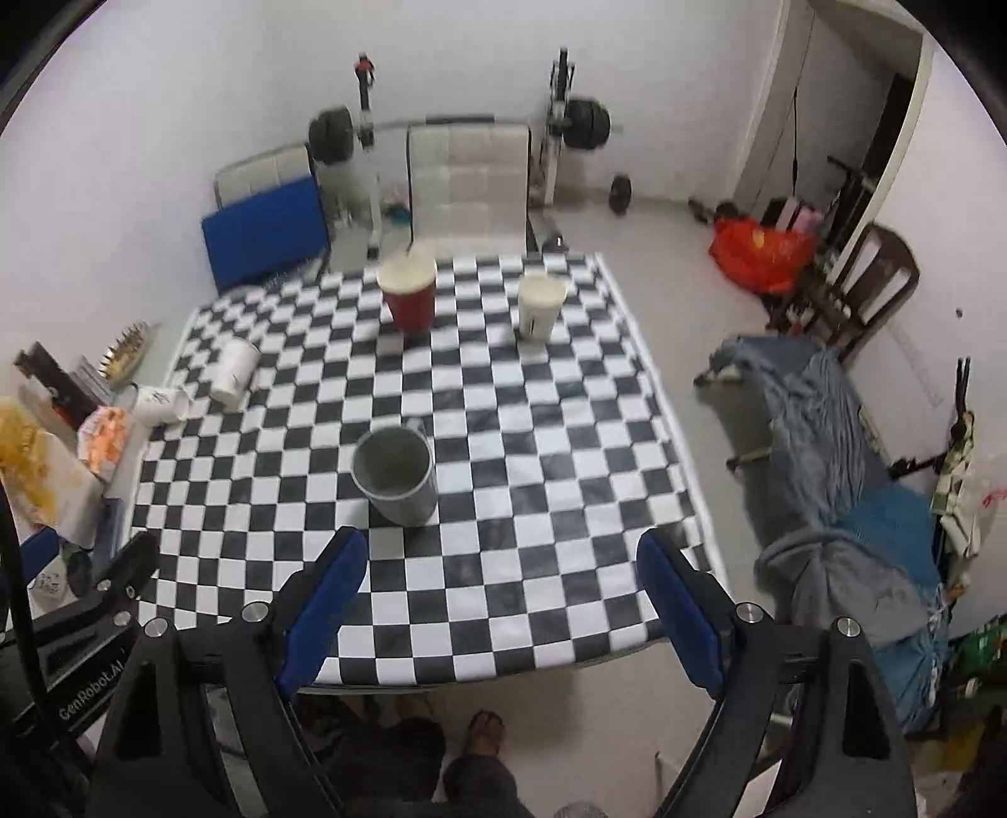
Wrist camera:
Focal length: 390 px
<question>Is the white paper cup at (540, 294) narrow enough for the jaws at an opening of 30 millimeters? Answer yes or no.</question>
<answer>no</answer>
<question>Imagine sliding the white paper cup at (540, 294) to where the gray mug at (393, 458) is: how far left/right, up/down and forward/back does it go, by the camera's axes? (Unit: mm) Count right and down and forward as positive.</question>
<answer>-180, +234, -126</answer>
